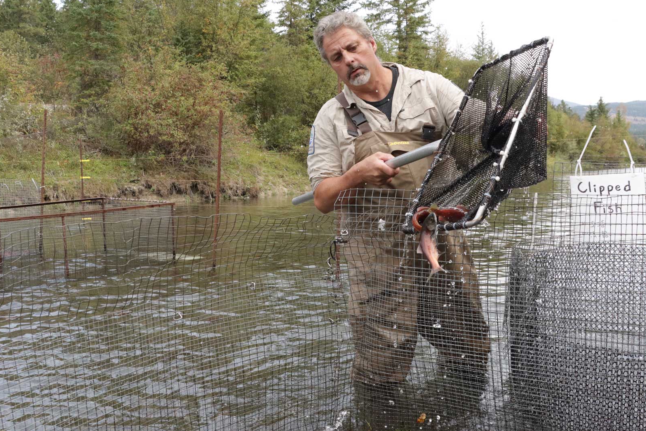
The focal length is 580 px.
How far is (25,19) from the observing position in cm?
4426

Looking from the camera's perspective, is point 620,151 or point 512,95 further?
point 620,151

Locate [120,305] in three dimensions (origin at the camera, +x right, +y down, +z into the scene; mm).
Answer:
(-2300, 1018, 6575)

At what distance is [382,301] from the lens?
344 centimetres

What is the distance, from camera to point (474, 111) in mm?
3161

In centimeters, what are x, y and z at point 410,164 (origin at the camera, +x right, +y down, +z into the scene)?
(50, -29, 338)

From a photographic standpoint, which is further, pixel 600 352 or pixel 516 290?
pixel 516 290

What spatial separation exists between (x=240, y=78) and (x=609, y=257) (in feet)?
107

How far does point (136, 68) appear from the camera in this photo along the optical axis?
85.6ft

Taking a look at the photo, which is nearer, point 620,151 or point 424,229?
point 424,229

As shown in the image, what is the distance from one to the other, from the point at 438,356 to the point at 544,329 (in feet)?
2.37

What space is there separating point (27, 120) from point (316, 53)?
19981 millimetres

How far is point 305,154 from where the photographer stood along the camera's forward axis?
1333 inches

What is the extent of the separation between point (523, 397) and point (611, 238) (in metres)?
0.96

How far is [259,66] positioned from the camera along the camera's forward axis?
35992 mm

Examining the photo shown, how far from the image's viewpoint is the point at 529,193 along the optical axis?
12.8ft

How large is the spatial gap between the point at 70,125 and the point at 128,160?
20.6 feet

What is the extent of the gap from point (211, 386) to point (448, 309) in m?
1.96

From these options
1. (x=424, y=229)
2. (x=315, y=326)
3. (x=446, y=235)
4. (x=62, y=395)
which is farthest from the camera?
(x=315, y=326)

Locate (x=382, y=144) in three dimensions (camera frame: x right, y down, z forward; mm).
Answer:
(345, -412, 3382)

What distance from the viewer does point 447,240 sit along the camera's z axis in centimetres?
341

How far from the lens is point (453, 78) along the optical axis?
158 feet

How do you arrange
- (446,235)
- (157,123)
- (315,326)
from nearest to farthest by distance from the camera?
(446,235)
(315,326)
(157,123)
